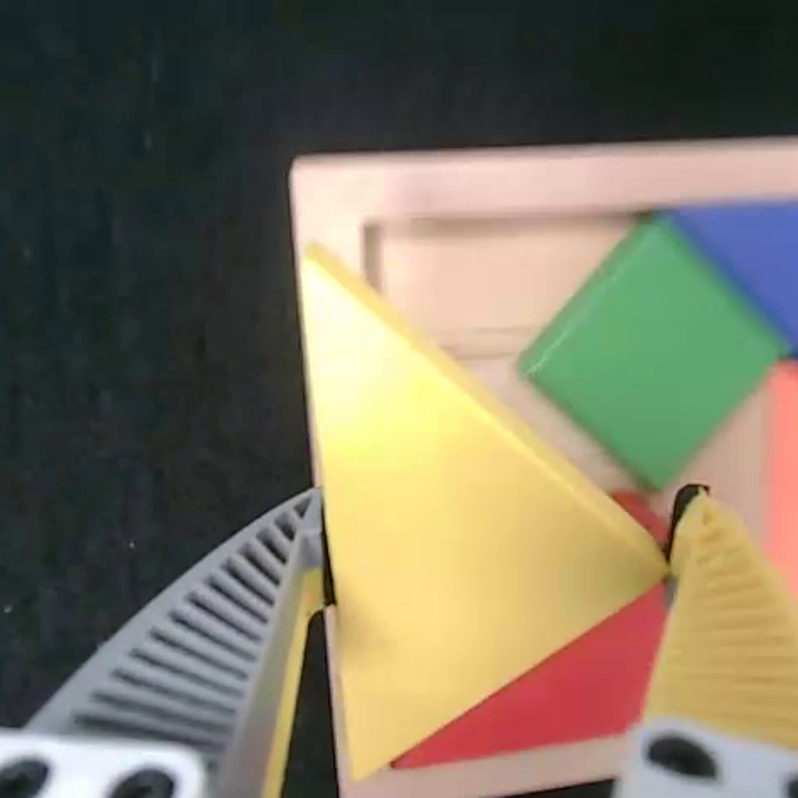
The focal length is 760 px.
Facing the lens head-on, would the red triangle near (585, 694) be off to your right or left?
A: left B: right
A: left
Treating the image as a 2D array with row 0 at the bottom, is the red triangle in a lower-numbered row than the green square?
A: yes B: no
A: yes
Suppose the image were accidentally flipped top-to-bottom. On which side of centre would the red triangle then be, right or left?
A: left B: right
B: right
